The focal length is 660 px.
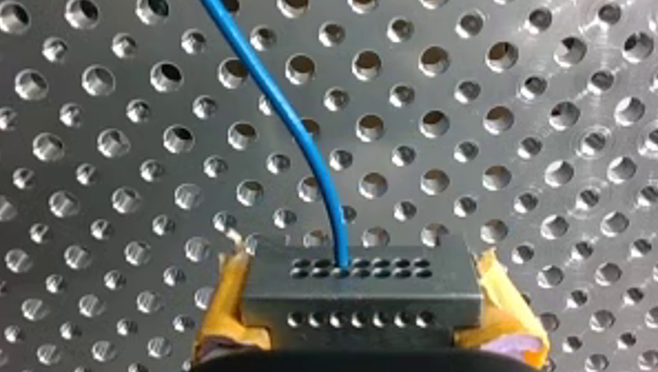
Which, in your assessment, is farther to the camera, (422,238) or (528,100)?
(422,238)

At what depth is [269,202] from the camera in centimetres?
22.0

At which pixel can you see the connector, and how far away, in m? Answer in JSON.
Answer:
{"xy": [362, 284], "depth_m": 0.116}

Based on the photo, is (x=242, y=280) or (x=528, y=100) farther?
(x=528, y=100)

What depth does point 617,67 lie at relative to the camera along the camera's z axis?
0.199m

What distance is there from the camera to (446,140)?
20.9 cm

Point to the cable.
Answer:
(340, 238)

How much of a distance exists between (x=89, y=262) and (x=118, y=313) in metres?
0.022

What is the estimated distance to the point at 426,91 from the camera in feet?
0.664

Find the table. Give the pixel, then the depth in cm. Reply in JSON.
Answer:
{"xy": [597, 122], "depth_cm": 20.7}

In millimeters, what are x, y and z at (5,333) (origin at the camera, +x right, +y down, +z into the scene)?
(-115, 53, 244)

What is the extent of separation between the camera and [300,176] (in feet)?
0.705

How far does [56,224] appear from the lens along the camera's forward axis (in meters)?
0.224

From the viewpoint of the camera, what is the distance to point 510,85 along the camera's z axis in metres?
0.201

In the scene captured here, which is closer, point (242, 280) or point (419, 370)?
point (419, 370)

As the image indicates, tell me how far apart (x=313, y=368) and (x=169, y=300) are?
165 millimetres

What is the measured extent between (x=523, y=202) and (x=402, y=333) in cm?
12.2

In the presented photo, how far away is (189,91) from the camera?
203mm

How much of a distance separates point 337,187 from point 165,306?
7.7 cm

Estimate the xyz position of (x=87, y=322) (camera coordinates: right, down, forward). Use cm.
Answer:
(-8.6, 4.8, 24.1)
